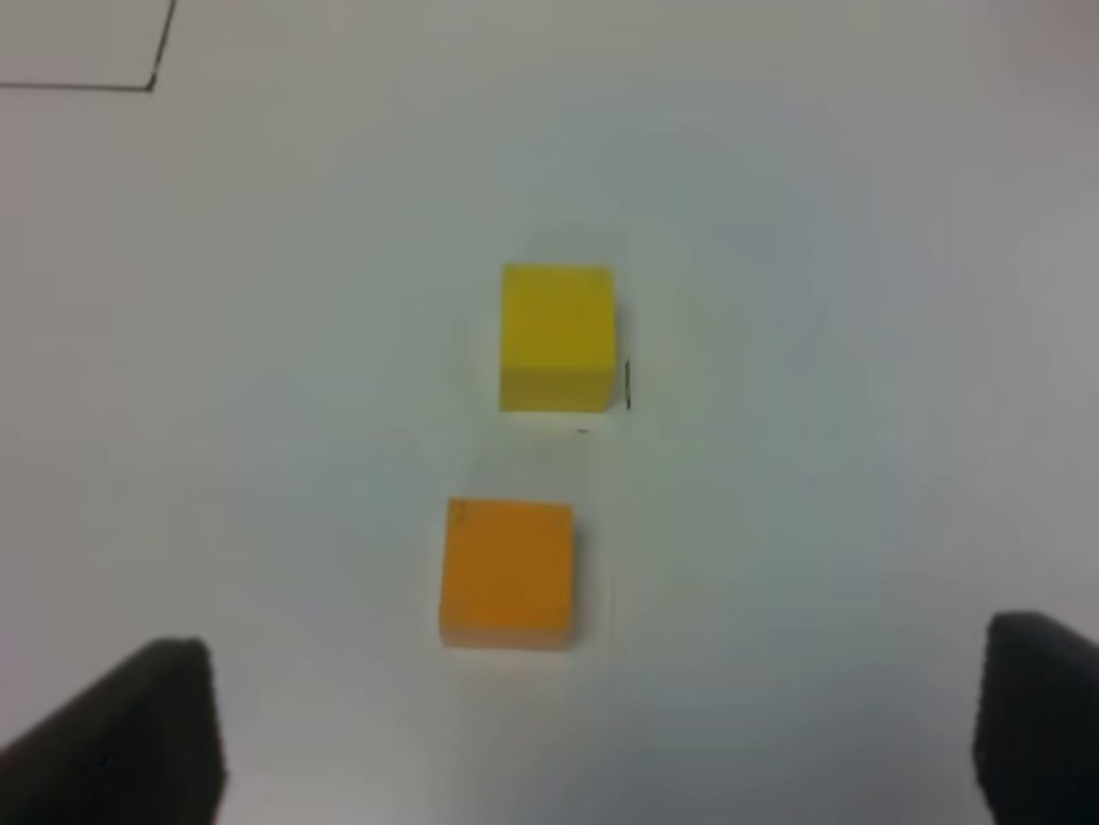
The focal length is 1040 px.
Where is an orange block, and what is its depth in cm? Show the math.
Location: (509, 549)
Edges: (506, 501), (506, 647)
Apparent span = 647 - 501 = 146 px
Actual span ~ 4.6 cm
Distance from the camera = focal length * actual span / apparent span = 1040 * 4.6 / 146 = 32.8 cm
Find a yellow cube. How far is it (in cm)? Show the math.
Location: (558, 308)
Edges: (557, 411), (560, 265)
Apparent span = sqrt((560 - 557)**2 + (411 - 265)**2) = 146 px
Actual span ~ 5.3 cm
Distance from the camera = focal length * actual span / apparent span = 1040 * 5.3 / 146 = 37.8 cm
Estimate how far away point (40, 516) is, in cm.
35.5
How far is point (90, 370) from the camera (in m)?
0.379
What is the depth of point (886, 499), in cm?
38.4
